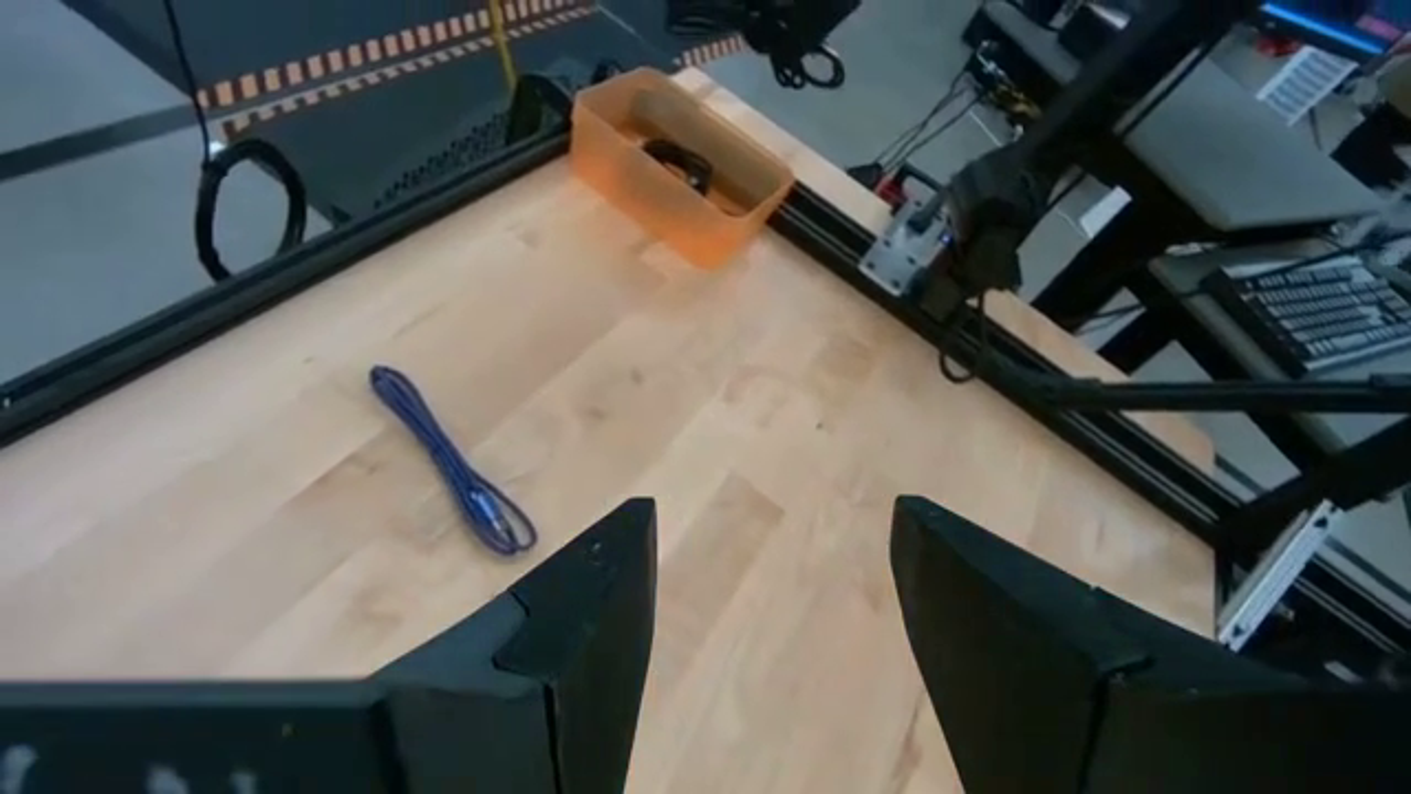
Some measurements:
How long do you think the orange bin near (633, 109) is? 19.5 cm
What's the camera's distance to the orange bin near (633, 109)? 68.5 cm
